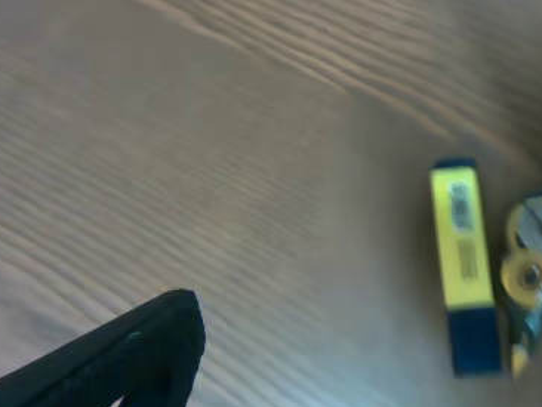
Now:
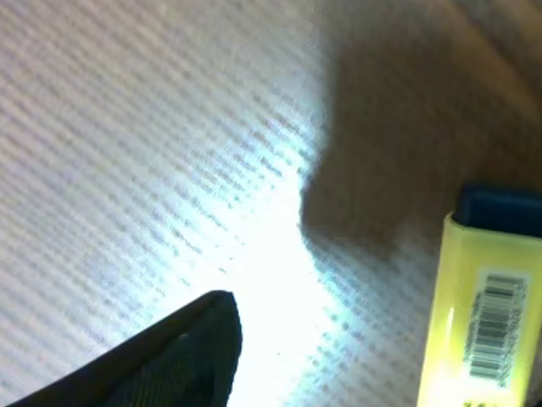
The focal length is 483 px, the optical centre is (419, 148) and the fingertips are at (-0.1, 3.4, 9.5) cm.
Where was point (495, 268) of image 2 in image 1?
[453, 181]
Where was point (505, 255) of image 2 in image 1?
[455, 176]
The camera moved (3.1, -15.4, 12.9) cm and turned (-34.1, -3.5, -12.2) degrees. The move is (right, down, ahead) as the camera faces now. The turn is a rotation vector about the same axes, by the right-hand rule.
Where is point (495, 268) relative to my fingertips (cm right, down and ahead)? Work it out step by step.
Same point in image 1: (453, 181)
Lens distortion: small
Without the rotation = (453, 181) rotated by (34.1, 3.5, 12.2) degrees = (516, -119)
Disparity in y = -119 - 268 = -387 px
Pixels from centre = -119 - 148 = -267 px
Depth = (focal length * move down - pixels from centre * move ahead) / disparity = (483 * (-15.4) - (-267) * 12.9) / (-387) = (-7438.2 - (-3444.3)) / (-387) = -3993.9 / (-387) = 10.3 cm
Right of the camera = (x - centre x) * depth / focal length = (495 - 419) * 10.3 / 483 = 1.6 cm
Down from the camera = (y - centre y) * depth / focal length = (268 - 148) * 10.3 / 483 = 2.6 cm
From the fingertips = (right, down, depth) - fingertips = (1.6, 2.6, 10.3) - (-0.1, 3.4, 9.5) = (1.7, -0.8, 0.8) cm
Between the fingers? maybe
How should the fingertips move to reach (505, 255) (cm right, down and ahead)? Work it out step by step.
Same point in image 1: (455, 176)
Lens distortion: small
Without the rotation = (455, 176) rotated by (34.1, 3.5, 12.2) degrees = (520, -125)
Disparity in y = -125 - 255 = -380 px
Pixels from centre = -125 - 148 = -273 px
Depth = (focal length * move down - pixels from centre * move ahead) / disparity = (483 * (-15.4) - (-273) * 12.9) / (-380) = (-7438.2 - (-3521.7)) / (-380) = -3916.5 / (-380) = 10.3 cm
Right of the camera = (x - centre x) * depth / focal length = (505 - 419) * 10.3 / 483 = 1.8 cm
Down from the camera = (y - centre y) * depth / focal length = (255 - 148) * 10.3 / 483 = 2.3 cm
From the fingertips = (right, down, depth) - fingertips = (1.8, 2.3, 10.3) - (-0.1, 3.4, 9.5) = (1.9, -1.1, 0.8) cm
Between the fingers? maybe
